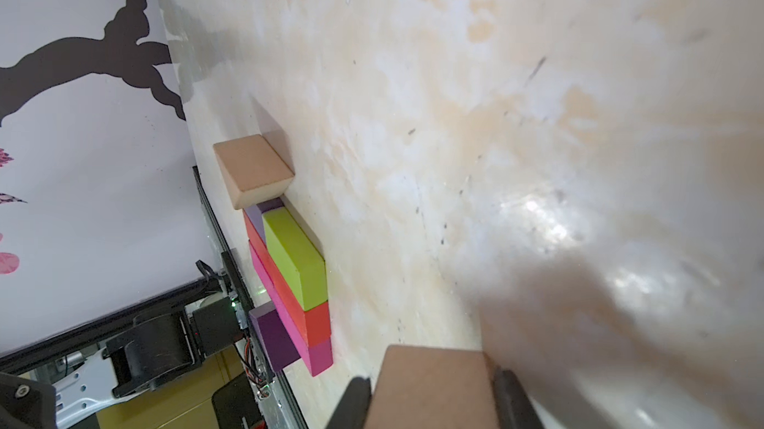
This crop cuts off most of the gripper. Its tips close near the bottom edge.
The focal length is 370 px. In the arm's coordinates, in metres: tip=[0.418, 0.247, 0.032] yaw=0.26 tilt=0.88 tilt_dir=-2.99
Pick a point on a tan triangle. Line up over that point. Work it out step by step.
Tan triangle: pixel (432, 415)
Spot straight below the gripper: (491, 348)
Error right in the image ≈ 0.010 m (measured parallel to the ground, though from here the point appears left of the landing spot)
Error up in the image ≈ 0.011 m (measured parallel to the ground, though from here the point appears below the landing spot)
Image right, in the arm's axes = (cos(yaw), sin(yaw)) = (cos(0.26), sin(0.26)) = (0.966, 0.257)
Image up, in the arm's axes = (-sin(yaw), cos(yaw)) = (-0.257, 0.966)
Move = error right × image right + error up × image up = 0.010 × (0.966, 0.257) + 0.011 × (-0.257, 0.966) = (0.007, 0.013) m
New position = tip + move = (0.418, 0.247) + (0.007, 0.013) = (0.425, 0.260) m
Length of the move = √(0.007² + 0.013²) = 0.015 m
Lined up already (within 0.02 m)? 0.015 < 0.02, so yes
